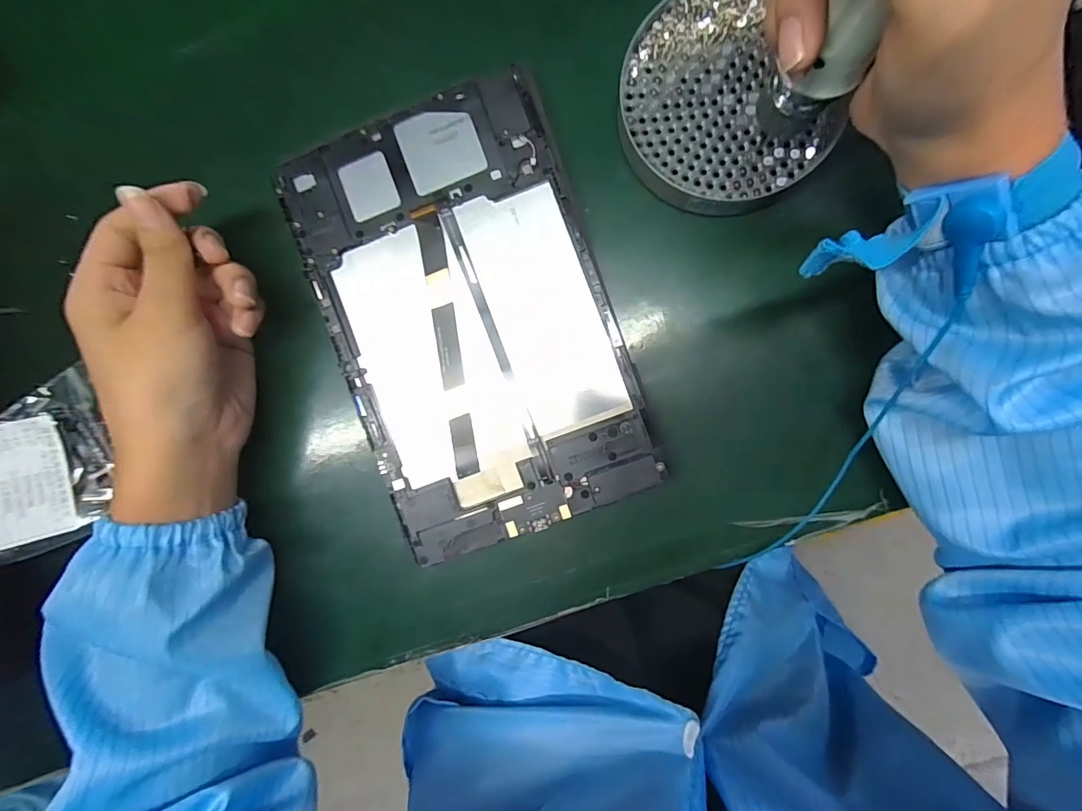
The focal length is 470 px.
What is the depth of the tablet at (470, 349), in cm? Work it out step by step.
Edges: (395, 113), (546, 528)
Physical size ≈ 24.5 cm
Apparent size = sqrt((546 - 395)^2 + (528 - 113)^2) = 442 px
Distance = focal length * physical size / apparent size = 470 * 24.5 / 442 = 26.1 cm
